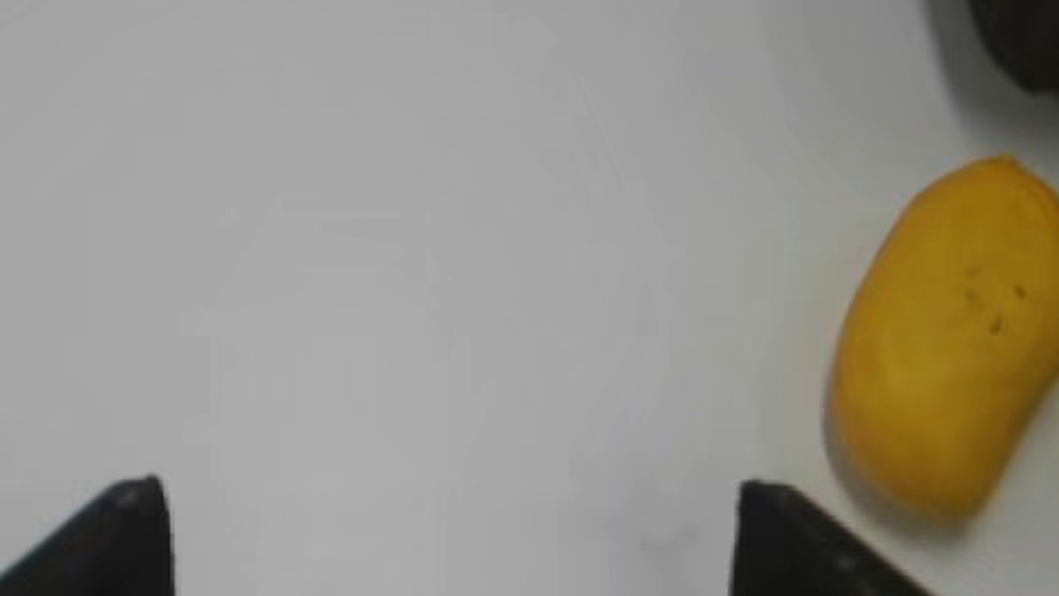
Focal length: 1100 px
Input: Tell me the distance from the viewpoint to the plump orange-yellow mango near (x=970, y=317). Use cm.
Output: 33.7 cm
